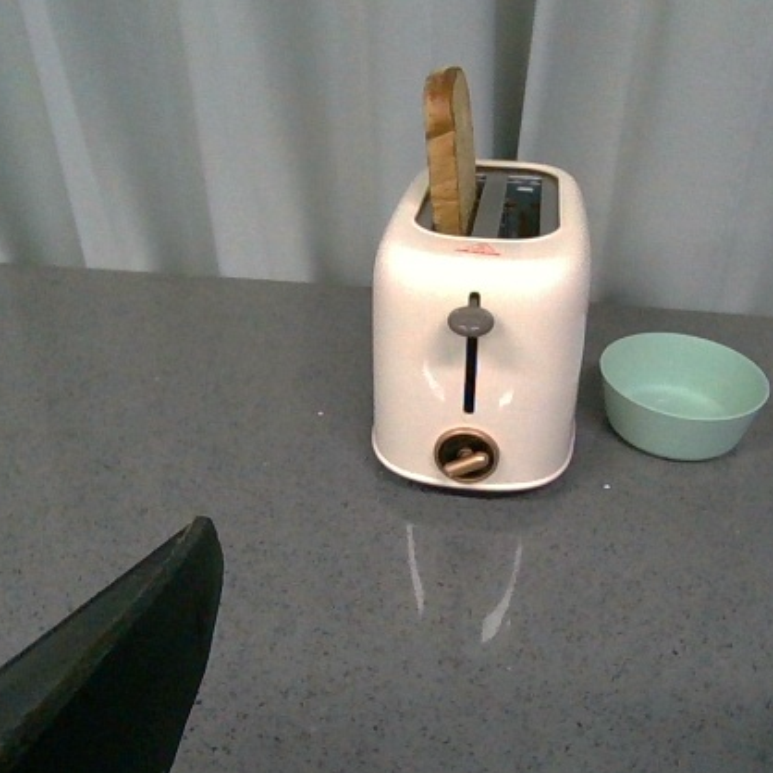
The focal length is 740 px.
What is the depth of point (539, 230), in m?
0.456
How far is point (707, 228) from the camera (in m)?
0.691
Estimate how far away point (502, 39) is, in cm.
61.2
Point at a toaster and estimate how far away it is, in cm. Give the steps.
Position in the image: (483, 309)
Opposite edges: (372, 322), (583, 329)
Size in the image = sqrt((583 - 372)**2 + (329 - 322)**2) = 211 px
Actual size ~ 12.1 cm
Distance from the camera = focal length * actual size / size in the image = 740 * 12.1 / 211 = 42.4 cm
